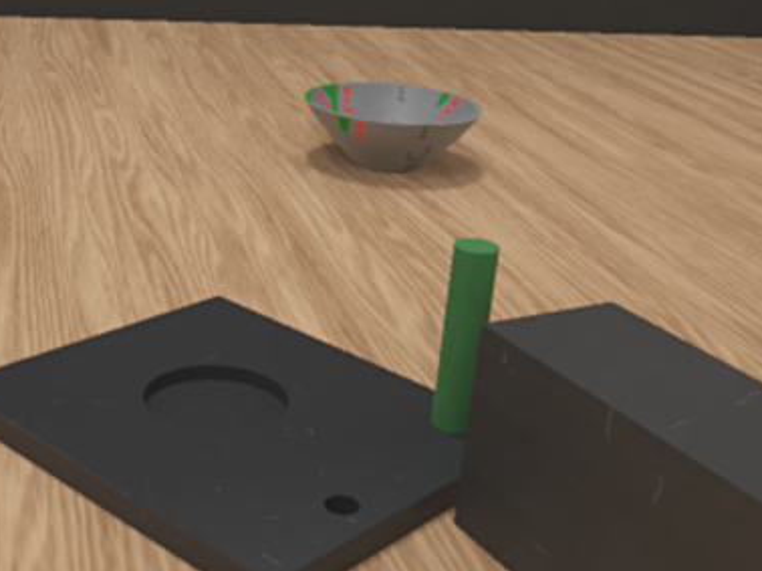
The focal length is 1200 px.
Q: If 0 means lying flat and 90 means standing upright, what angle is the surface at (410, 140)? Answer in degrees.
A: 52
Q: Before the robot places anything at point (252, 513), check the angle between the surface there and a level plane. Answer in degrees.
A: 0
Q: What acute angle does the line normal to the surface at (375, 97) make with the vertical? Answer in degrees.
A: 54
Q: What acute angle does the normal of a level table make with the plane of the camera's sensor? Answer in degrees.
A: 21
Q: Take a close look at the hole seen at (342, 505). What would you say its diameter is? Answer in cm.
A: 1
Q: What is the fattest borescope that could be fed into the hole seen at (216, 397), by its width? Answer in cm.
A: 4
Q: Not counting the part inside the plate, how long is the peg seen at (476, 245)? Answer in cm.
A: 5
